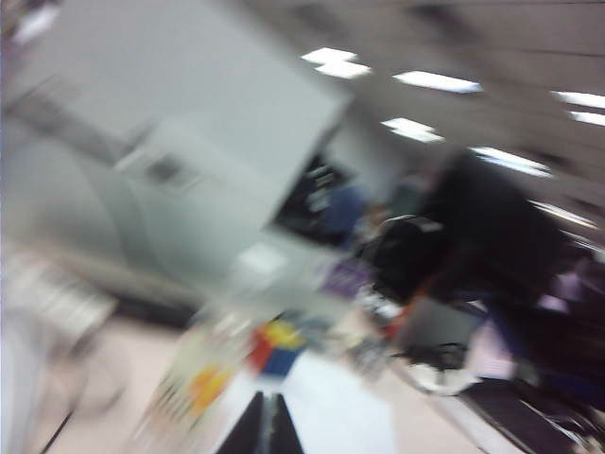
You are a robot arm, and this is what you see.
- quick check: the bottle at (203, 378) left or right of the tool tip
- Left
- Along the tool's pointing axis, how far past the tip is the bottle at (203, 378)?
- About 208 mm
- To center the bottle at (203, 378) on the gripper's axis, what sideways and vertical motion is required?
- Left: 89 mm, down: 228 mm
